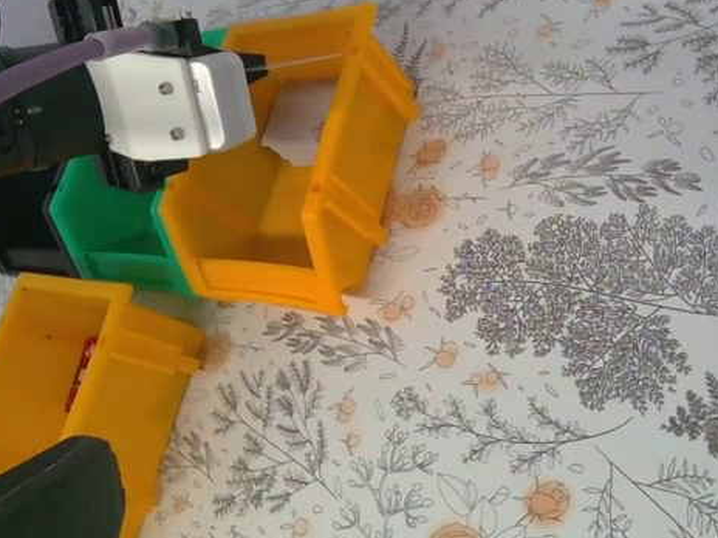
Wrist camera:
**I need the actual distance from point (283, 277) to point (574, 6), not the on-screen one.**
Close to 0.249 m.

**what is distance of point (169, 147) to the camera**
Somewhere near 0.307 m.

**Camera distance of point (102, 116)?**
Approximately 0.325 m.

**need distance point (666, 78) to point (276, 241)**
roughly 0.271 m

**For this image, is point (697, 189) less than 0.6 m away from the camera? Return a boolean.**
True

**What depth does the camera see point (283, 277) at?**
Roughly 0.397 m.

